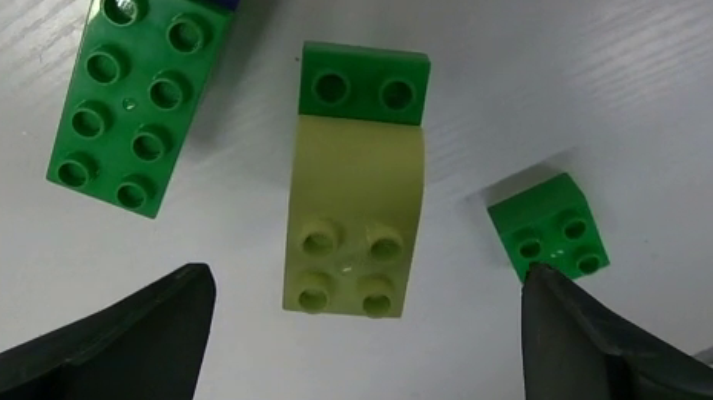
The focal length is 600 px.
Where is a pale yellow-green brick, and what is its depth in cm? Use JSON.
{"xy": [358, 177], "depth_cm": 14.2}
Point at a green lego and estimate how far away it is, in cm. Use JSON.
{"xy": [152, 39], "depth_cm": 14.9}
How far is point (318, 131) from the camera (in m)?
0.145
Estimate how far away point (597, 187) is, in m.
0.218
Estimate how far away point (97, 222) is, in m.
0.215
